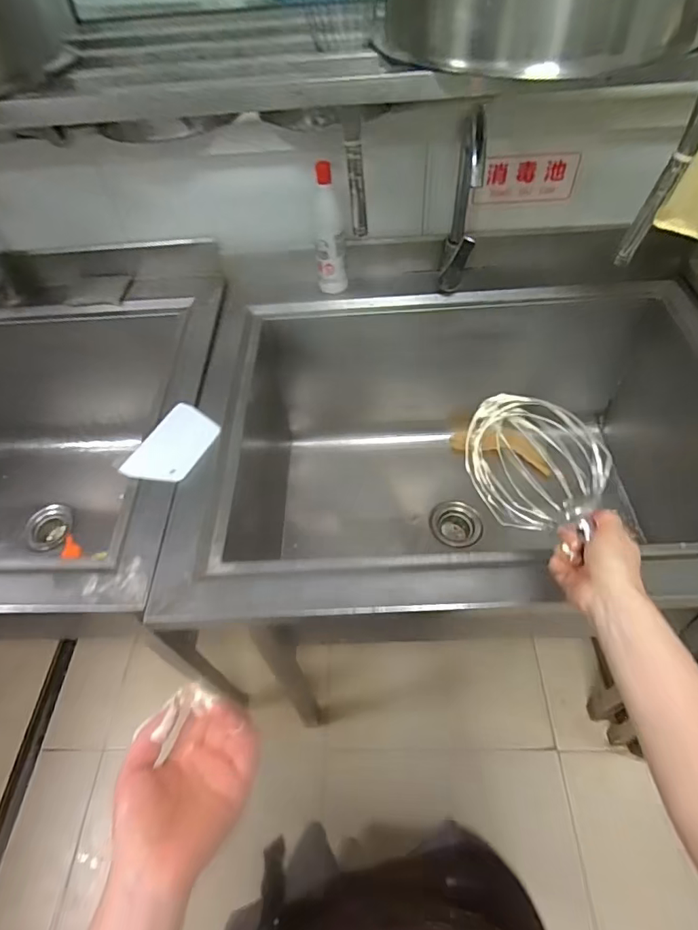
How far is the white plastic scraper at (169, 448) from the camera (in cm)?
78.9
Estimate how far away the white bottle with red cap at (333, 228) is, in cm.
95.1
